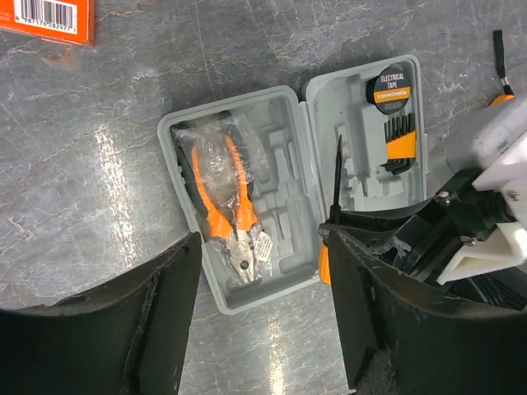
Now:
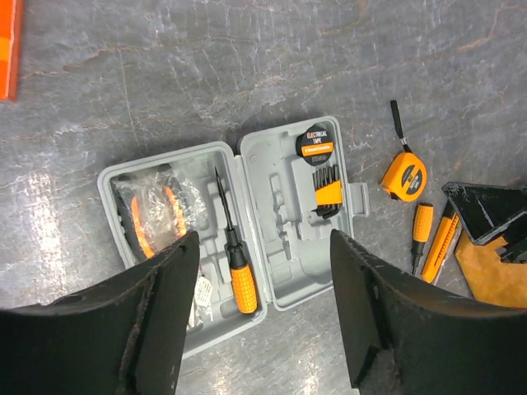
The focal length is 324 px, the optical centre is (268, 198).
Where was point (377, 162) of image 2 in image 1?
[469, 107]
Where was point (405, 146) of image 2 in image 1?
[506, 87]
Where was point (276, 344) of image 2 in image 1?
hidden
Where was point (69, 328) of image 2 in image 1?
on the gripper
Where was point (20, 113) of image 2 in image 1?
[99, 59]
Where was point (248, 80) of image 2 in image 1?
[328, 12]
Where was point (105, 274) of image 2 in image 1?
[184, 222]
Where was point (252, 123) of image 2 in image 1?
[331, 63]
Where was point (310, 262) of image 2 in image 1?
hidden
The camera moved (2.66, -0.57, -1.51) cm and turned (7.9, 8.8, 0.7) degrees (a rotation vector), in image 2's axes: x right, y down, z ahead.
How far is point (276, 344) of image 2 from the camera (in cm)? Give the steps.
Match in image 1: hidden, so can't triangulate
Depth by eye ≈ 39.7 cm
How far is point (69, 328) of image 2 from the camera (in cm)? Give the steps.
Match in image 1: it moves with the camera, so can't triangulate
Depth by eye ≈ 5.2 cm
